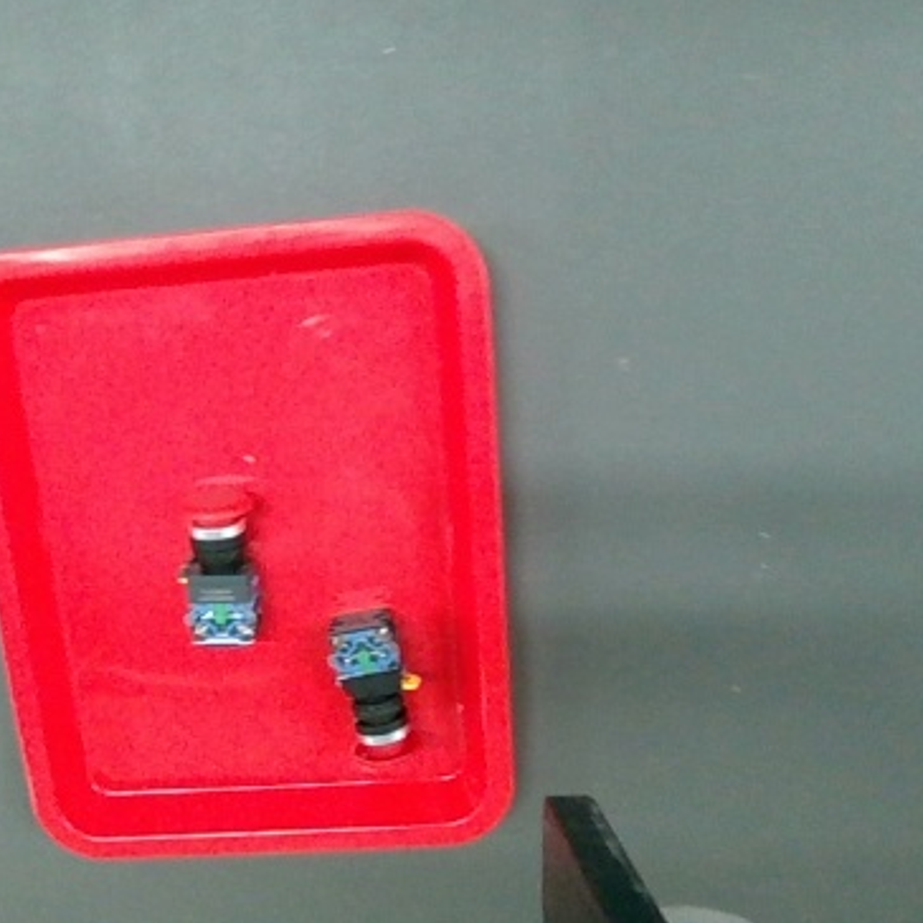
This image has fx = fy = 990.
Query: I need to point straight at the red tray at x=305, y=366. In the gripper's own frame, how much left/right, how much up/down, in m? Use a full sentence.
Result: The sideways and vertical offset from the gripper's axis to the red tray at x=305, y=366 is 0.001m right and 0.096m up.
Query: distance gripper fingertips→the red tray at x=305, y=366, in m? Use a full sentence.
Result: The distance from the fingertips to the red tray at x=305, y=366 is 0.361m.
